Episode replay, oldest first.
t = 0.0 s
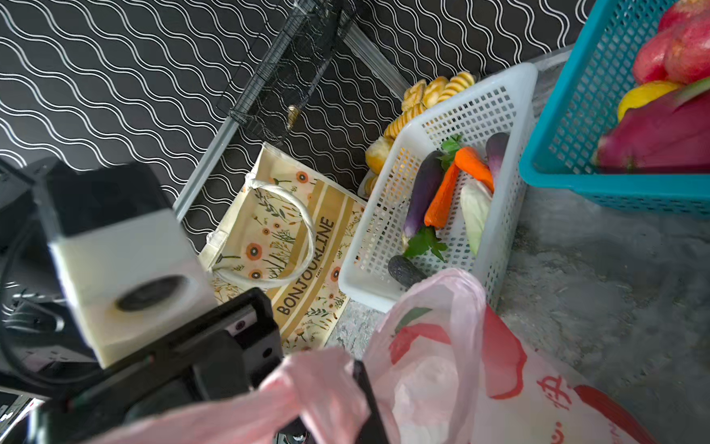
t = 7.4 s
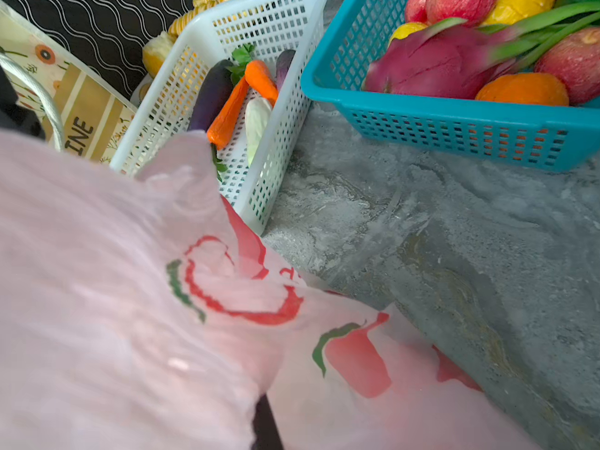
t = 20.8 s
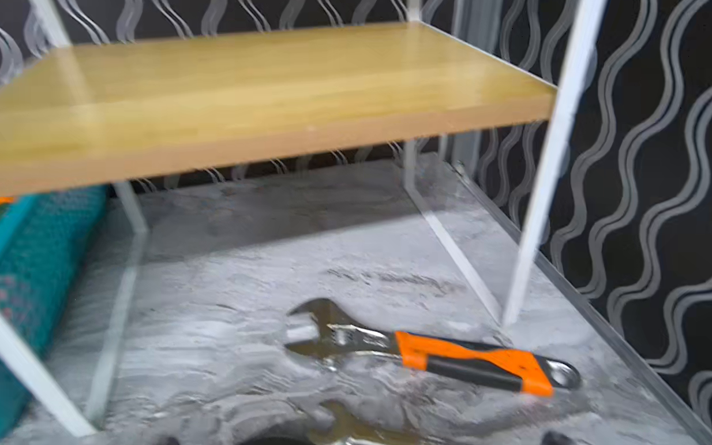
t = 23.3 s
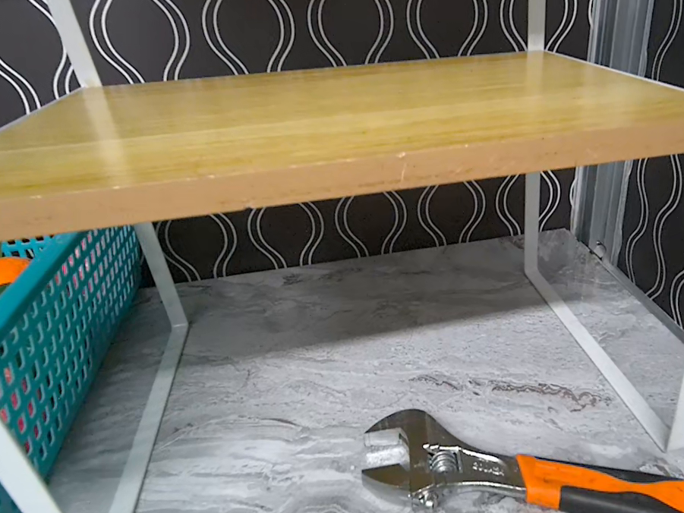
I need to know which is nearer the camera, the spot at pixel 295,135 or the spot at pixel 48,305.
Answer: The spot at pixel 295,135
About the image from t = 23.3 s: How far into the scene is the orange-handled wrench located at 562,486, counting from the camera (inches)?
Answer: ~8.5 in
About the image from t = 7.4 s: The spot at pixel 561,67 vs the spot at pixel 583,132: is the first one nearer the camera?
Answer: No
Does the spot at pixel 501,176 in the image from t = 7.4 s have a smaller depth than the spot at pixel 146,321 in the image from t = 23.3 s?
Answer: Yes
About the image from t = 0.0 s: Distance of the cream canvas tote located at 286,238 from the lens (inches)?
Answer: ~20.4 in
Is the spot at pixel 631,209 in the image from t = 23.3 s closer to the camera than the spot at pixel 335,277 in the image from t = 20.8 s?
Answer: No
